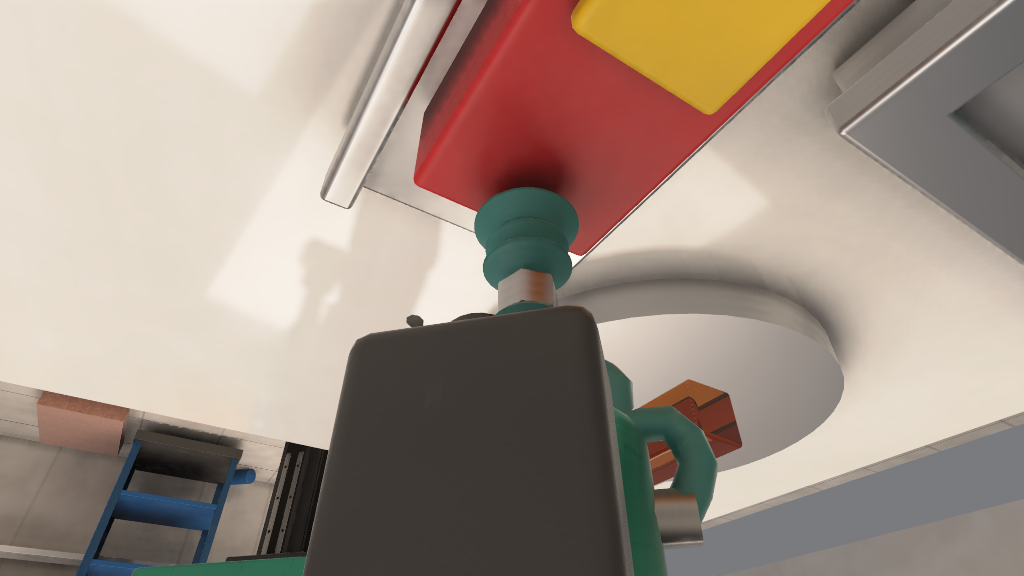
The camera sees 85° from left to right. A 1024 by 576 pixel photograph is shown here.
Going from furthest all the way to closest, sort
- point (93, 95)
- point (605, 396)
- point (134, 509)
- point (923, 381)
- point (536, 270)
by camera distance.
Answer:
1. point (134, 509)
2. point (923, 381)
3. point (93, 95)
4. point (536, 270)
5. point (605, 396)

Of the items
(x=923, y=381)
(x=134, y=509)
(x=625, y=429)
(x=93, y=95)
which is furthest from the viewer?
(x=134, y=509)

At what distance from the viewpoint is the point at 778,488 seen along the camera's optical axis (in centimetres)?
42.8

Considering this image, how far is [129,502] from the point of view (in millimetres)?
2171

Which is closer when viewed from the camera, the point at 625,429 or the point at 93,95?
the point at 625,429

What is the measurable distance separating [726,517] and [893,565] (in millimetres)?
1167

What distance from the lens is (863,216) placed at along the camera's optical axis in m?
0.205

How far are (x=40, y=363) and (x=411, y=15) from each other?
0.937 feet

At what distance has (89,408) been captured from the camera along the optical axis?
83.68 inches

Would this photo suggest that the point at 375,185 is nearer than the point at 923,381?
Yes

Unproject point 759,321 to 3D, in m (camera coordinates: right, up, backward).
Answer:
(0.099, -0.013, -0.226)

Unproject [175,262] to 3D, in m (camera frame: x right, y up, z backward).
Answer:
(-0.134, 0.010, -0.224)

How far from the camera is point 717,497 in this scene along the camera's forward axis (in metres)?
0.444

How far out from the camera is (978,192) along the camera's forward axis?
0.161 metres

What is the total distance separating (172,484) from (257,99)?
3039mm

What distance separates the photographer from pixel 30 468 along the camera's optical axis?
2.386 meters

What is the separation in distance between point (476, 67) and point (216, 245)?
0.487 feet

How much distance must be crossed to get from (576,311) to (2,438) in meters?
3.239

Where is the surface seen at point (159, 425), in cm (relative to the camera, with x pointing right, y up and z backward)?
(-145.2, -56.6, -232.5)

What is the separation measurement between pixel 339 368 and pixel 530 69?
8.50 inches

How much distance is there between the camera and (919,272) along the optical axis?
0.754 ft

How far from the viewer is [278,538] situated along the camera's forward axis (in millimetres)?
1013
